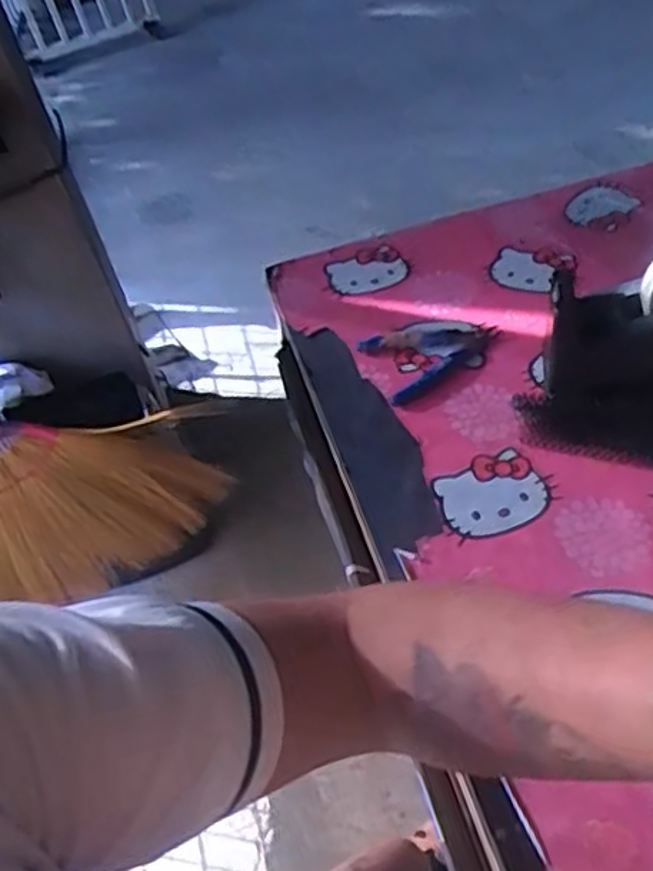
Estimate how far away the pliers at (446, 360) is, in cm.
70.3
